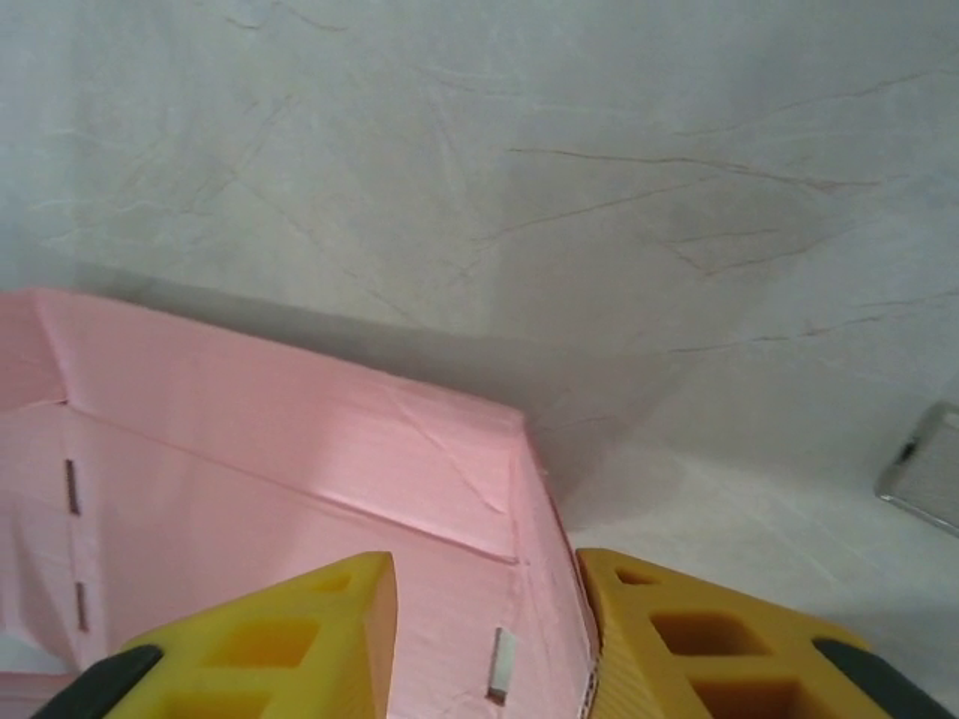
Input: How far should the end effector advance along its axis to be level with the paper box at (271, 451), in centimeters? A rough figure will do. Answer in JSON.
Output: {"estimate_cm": 6}
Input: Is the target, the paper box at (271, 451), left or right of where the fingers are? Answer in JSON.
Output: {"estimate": "left"}
